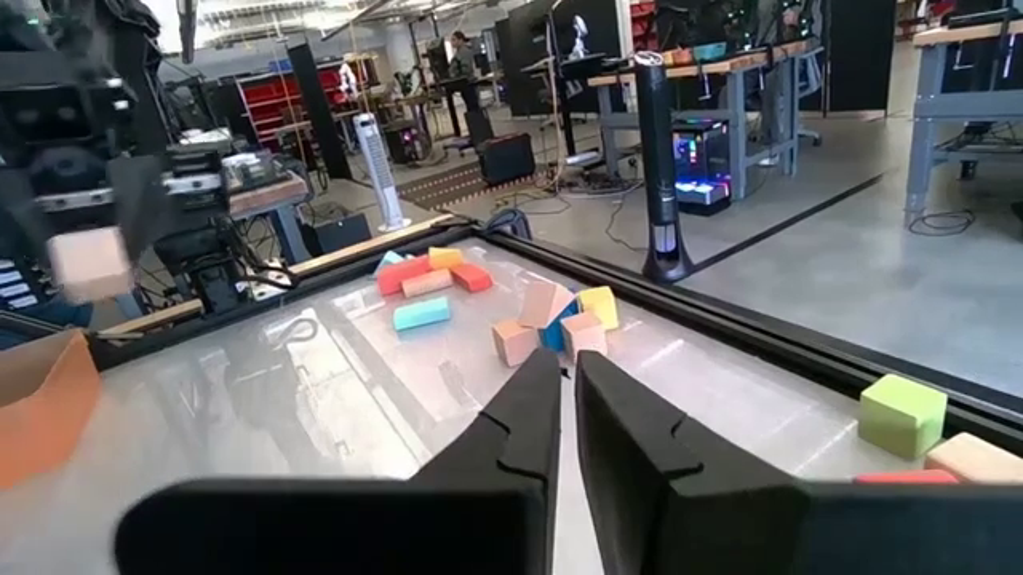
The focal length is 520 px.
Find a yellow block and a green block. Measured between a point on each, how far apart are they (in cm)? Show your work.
Yellow block: at (595, 297), depth ≈ 47.6 cm
Green block: at (900, 404), depth ≈ 28.4 cm
Gap across the image ≈ 14.9 cm
Depth gap = 47.6 − 28.4 = 19.2 cm
Distance = √(gap across the image² + depth gap²) = √(14.9² + 19.2²) = 24.3 cm
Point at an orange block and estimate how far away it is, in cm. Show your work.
Location: (409, 269)
Edge pixels: (377, 284), (428, 267)
Size in the image = √((428 − 377)² + (284 − 267)²) = 54 px
Real size ≈ 7.0 cm
Distance from the camera = focal length × real size ÷ size in the image = 520 × 7.0 ÷ 54 = 67.4 cm
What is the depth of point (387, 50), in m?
4.511
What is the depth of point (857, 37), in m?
4.320
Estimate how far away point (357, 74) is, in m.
4.415
